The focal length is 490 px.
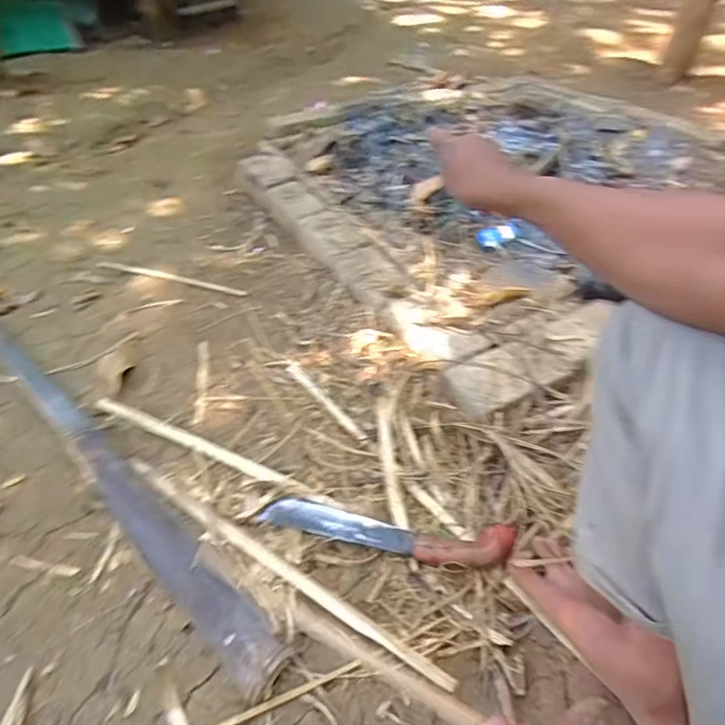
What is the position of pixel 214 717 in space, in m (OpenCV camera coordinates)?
(-0.165, 0.395, 0.554)

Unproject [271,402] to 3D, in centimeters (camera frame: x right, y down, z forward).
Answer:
(-16.4, 7.3, 89.9)

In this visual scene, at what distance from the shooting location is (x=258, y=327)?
3.568ft

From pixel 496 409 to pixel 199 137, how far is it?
5.843ft

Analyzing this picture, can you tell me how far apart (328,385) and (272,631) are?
1.365 feet

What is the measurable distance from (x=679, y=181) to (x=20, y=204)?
2132mm

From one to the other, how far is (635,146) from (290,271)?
4.187 feet

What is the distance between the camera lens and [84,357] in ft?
3.600

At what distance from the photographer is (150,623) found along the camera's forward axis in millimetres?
638

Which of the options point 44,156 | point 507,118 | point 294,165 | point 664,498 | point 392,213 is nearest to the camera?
point 664,498

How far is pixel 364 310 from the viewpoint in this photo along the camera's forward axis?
3.376 ft

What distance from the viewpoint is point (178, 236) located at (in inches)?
56.25

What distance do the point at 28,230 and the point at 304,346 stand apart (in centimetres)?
113.2

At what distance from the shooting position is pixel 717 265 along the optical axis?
13.54 inches

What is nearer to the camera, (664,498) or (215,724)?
(664,498)

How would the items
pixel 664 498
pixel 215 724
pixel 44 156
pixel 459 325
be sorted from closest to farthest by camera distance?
1. pixel 664 498
2. pixel 215 724
3. pixel 459 325
4. pixel 44 156

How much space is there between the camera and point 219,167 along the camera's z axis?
180.6 cm

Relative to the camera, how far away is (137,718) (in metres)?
0.564

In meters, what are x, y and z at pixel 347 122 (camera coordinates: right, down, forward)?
(-0.053, -0.862, 1.772)

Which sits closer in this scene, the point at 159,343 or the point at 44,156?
the point at 159,343

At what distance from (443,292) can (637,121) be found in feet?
4.219

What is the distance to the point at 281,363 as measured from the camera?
0.981m

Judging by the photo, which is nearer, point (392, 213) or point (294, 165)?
point (392, 213)
